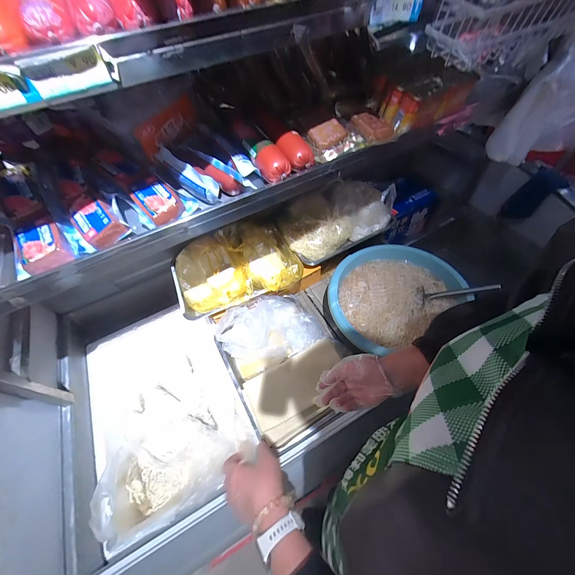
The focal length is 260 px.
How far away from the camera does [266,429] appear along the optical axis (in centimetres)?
61.3

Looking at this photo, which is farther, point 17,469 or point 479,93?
point 479,93

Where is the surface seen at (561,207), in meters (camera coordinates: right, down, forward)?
(0.827, -0.240, 0.791)

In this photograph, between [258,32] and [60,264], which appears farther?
[60,264]

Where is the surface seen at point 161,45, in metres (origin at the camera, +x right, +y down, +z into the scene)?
(-0.150, -0.288, 0.311)

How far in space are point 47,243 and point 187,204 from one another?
237 millimetres

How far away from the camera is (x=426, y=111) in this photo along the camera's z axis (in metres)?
0.57

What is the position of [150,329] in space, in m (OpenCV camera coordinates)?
(-0.477, 0.146, 0.911)

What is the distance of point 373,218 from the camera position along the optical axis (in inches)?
34.52

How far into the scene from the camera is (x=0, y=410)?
1.759 feet

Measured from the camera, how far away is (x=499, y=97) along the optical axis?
659mm

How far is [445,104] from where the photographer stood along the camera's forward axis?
1.963 ft

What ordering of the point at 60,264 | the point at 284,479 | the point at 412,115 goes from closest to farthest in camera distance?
the point at 60,264
the point at 284,479
the point at 412,115

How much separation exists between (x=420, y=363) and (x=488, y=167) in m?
0.92

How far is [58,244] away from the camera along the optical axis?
44.2 cm

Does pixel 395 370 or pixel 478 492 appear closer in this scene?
pixel 478 492

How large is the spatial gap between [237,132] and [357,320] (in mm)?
553

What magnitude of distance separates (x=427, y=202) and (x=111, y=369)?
131.5 centimetres

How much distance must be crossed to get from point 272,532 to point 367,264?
0.70 metres

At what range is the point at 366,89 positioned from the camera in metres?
0.60

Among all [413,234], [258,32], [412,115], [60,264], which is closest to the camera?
[258,32]

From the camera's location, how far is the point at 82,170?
0.52 m

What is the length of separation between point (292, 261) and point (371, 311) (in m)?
0.28
